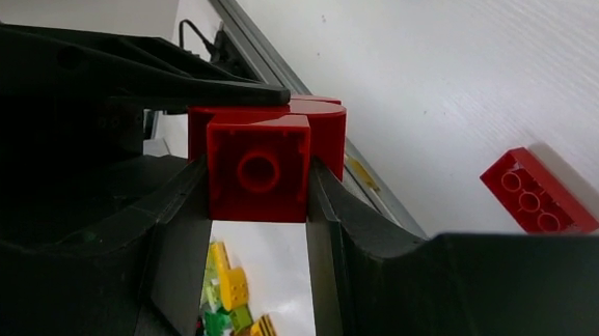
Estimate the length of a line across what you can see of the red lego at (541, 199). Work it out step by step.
True size ≈ 3.5 cm
Endpoints: (518, 221), (559, 183)
Size in pixels = sqrt((559 - 518)^2 + (221 - 183)^2) = 56 px
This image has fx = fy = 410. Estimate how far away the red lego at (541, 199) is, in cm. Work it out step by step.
Distance from the camera = focal length * true size / size in pixels = 410 * 3.5 / 56 = 25.6 cm
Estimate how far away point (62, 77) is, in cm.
13.6
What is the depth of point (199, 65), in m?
0.185
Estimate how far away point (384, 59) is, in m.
0.384
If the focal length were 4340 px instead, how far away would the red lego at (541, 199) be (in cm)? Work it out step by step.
Distance from the camera = focal length * true size / size in pixels = 4340 * 3.5 / 56 = 271.2 cm
